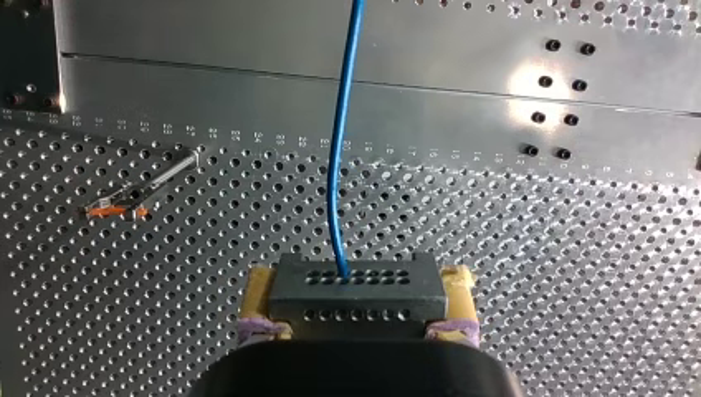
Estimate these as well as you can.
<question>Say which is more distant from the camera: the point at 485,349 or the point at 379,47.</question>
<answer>The point at 485,349 is the farther one.</answer>
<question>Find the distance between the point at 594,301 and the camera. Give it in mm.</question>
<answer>Depth: 506 millimeters.</answer>
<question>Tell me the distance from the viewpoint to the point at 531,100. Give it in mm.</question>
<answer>About 443 millimeters from the camera.</answer>
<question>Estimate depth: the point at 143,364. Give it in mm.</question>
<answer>Maybe 524 millimeters.</answer>
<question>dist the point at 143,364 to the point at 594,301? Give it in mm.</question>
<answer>Around 470 millimeters, point to point.</answer>
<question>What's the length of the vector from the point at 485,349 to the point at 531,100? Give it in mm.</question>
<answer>~258 millimeters</answer>
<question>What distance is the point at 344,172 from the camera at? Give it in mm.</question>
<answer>Roughly 468 millimeters from the viewpoint.</answer>
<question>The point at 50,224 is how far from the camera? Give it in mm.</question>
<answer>The depth is 475 millimeters.</answer>
